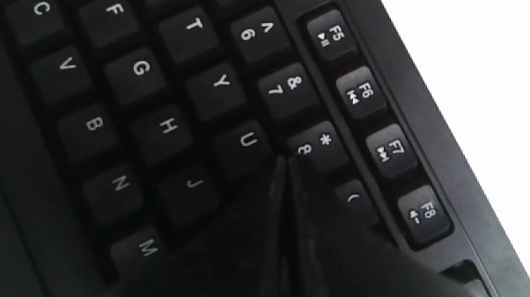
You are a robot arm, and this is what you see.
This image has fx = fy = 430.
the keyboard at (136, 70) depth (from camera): 12.9cm
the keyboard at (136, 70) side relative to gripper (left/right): left
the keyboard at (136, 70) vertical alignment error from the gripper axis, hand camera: up: 3.3cm
